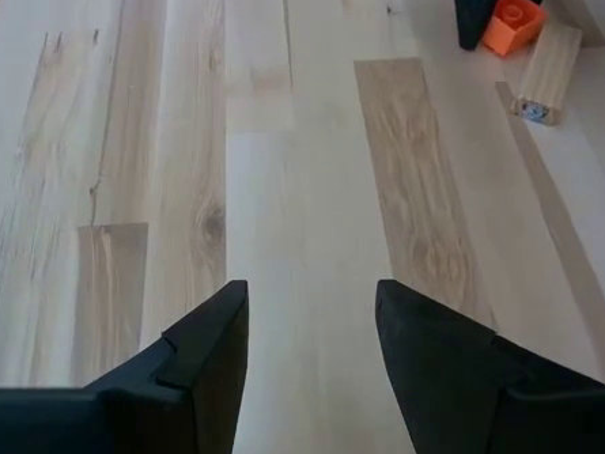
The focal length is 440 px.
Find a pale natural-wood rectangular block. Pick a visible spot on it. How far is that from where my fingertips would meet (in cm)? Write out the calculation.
Where the fingertips would meet: pixel (311, 303), depth: about 11.0 cm
Pale natural-wood rectangular block: pixel (536, 106), depth: about 26.6 cm
Forward = object depth - fingertip depth = 26.6 - 11.0 = 15.6 cm
Right of the fingertips: about 15.2 cm
Down from the fingertips: about -9.2 cm
Straight-line distance = sqrt(forward^2 + right^2 + down^2) = sqrt(15.6^2 + 15.2^2 + (-9.2)^2) = 23.6 cm
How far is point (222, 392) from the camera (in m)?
0.075
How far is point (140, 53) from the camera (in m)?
0.308
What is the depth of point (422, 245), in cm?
23.8
